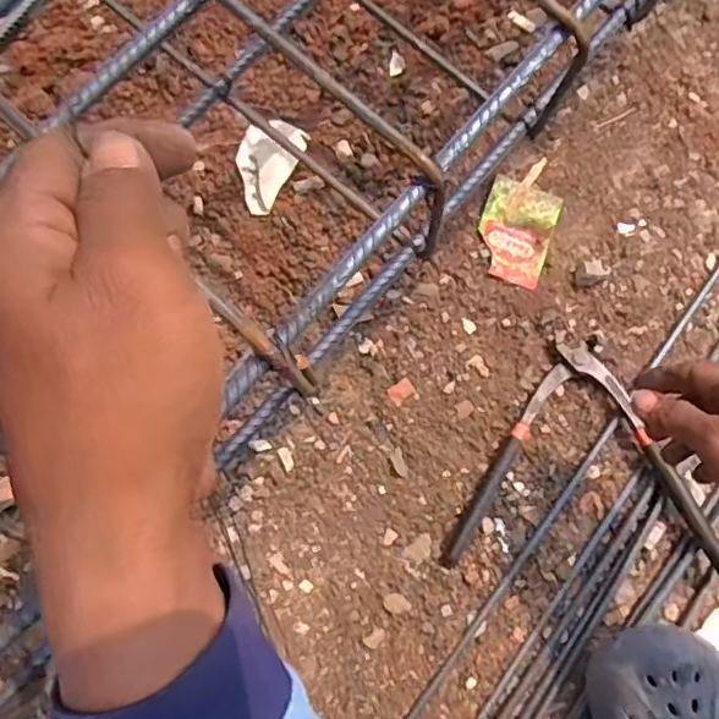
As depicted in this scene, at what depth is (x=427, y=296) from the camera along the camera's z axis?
1.941ft

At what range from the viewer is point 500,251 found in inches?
23.85

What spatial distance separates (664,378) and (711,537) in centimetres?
15.8

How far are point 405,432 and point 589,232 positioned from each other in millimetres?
249

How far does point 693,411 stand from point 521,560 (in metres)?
0.206

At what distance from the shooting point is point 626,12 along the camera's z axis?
47.0 centimetres

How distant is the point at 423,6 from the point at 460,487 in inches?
18.06

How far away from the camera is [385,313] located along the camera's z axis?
0.587 metres

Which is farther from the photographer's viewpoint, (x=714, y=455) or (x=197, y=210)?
(x=197, y=210)

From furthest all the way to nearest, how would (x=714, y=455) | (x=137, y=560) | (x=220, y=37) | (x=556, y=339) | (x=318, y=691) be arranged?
(x=220, y=37), (x=556, y=339), (x=318, y=691), (x=714, y=455), (x=137, y=560)

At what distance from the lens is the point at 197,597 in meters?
0.186

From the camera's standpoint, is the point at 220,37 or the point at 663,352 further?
the point at 220,37

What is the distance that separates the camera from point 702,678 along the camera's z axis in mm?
463

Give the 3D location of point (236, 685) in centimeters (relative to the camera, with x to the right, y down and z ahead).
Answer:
(-3.5, 9.2, 19.4)

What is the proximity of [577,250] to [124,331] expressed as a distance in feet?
1.719

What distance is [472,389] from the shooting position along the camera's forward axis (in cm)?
57.7

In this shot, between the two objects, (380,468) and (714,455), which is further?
(380,468)

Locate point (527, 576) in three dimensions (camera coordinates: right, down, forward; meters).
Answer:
(0.133, 0.172, 0.542)

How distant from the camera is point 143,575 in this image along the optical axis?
0.168 m

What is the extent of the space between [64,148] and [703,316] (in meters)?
0.548

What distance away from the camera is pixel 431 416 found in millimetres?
574

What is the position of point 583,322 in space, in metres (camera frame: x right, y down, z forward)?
(0.193, -0.032, 0.591)

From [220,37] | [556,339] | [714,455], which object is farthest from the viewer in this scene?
[220,37]
